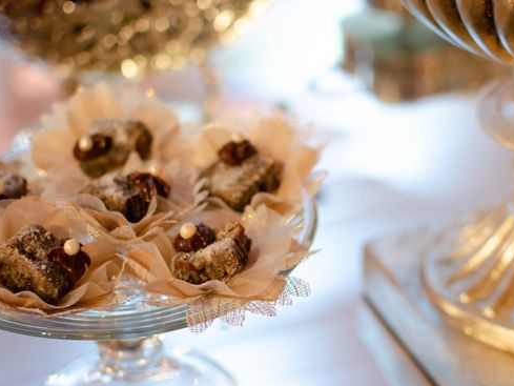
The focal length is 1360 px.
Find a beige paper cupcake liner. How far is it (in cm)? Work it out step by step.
Pixel: (237, 287)
Edges: (127, 270), (295, 251)
Apparent size = sqrt((295 - 127)^2 + (270 - 251)^2) = 169 px
Real size ≈ 6.5 cm
Distance = focal length * real size / apparent size = 1360 * 6.5 / 169 = 52.3 cm
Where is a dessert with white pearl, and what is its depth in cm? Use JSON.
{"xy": [40, 263], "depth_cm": 51.2}
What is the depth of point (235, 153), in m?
0.59
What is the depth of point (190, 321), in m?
0.51
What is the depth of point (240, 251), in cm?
52.9
